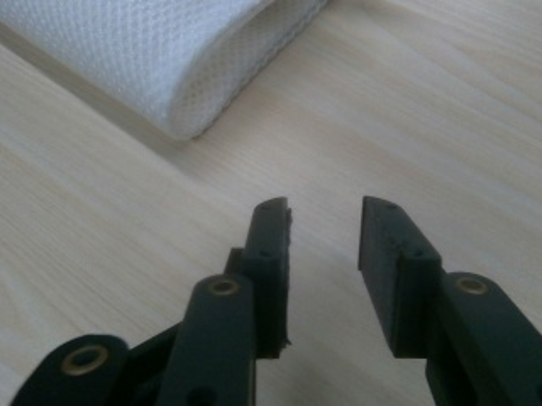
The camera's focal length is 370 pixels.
### Can you tell if point (12,361) is more than 20 cm away from the camera? Write 1 for yes and 0 for no.
0

### How far is point (85,249) from me, looking through this camera? In centimetres, please. Just the number.
14.3

### What's the distance from my viewpoint to point (36,303)? In centimetres, please. Just the number.
13.8

### In terms of depth, which comes first from the camera: point (519,290) or point (380,114)?
point (519,290)

### Find the real distance, not the image one, between point (519,290) and point (85,249). In centimetres, please. Just the number.
15.9

### Depth of point (193,235) from the viewer? In centimetres, please. Just the number.
14.1

### Checking: how far is point (168,247) from my camera right now? In centimetres, please. Just the number.
14.1

